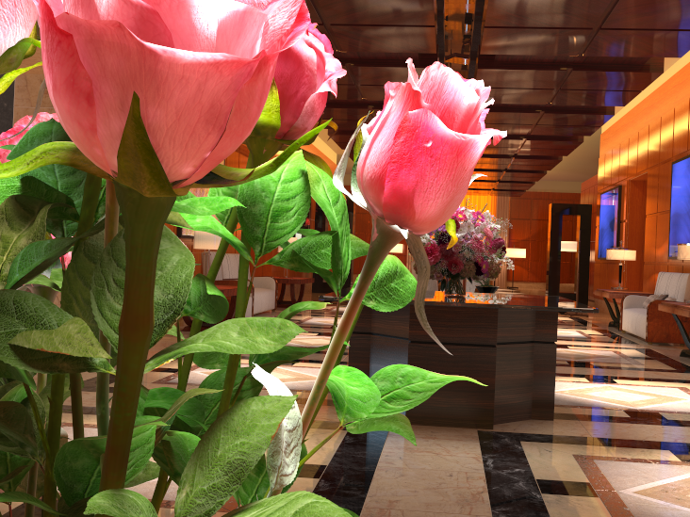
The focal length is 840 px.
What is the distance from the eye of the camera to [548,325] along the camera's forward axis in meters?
5.23

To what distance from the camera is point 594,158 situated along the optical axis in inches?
971

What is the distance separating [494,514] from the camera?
3.25m

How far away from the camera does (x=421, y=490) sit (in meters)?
3.56

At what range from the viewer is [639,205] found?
51.3 ft

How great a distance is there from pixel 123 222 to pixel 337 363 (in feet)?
0.39

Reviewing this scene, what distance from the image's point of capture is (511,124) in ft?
45.4

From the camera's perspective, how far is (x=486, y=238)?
17.9 ft

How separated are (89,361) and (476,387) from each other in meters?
4.78

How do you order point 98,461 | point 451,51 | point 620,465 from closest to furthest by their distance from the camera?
point 98,461 → point 620,465 → point 451,51

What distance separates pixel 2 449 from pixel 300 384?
236 inches

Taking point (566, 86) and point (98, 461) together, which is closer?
point (98, 461)

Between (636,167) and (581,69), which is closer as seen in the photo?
(581,69)

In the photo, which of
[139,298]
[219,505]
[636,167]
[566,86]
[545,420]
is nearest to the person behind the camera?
[139,298]

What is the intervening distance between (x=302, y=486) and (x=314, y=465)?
354 mm

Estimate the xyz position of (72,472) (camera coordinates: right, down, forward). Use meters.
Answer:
(-0.10, 0.08, 0.31)

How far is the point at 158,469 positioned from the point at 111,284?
0.23 m

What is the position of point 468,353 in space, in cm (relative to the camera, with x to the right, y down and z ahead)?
(73, 56, 490)

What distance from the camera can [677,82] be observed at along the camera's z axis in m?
12.5

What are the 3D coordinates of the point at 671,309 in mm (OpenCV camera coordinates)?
(3564, 555, 9016)

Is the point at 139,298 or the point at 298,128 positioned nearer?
the point at 139,298

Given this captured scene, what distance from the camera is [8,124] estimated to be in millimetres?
9908

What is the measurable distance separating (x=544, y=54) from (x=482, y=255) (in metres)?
4.43
